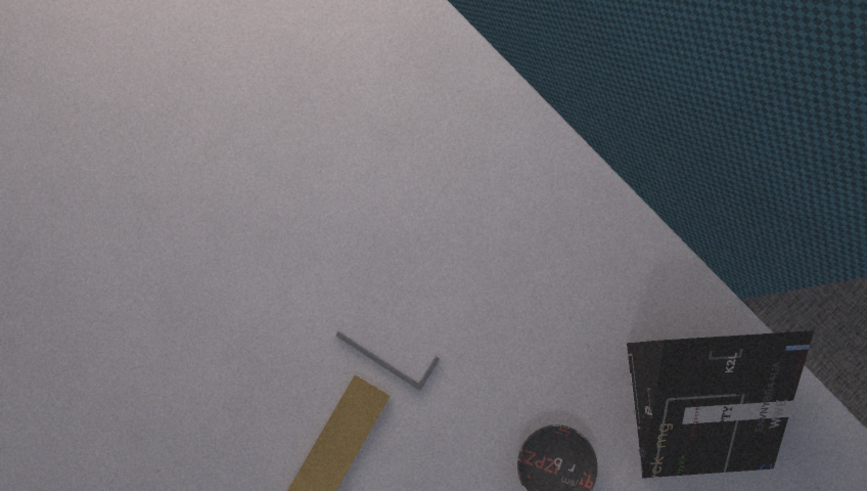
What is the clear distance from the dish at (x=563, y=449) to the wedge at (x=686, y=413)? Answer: Approximately 3.3 cm
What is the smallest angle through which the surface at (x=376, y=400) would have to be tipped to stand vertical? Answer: Approximately 90 deg
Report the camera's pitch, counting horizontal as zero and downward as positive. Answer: Approximately 80 deg
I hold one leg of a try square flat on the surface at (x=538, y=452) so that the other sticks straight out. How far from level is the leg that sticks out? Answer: Approximately 90 deg
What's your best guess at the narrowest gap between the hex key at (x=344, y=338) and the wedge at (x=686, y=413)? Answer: Approximately 13.5 cm
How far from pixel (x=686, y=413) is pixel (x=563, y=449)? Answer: Approximately 8.6 cm
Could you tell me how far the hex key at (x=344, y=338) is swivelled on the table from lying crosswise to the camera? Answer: Approximately 33 deg
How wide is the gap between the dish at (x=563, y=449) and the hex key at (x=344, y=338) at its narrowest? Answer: Approximately 7.9 cm
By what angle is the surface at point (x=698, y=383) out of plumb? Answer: Approximately 52 deg
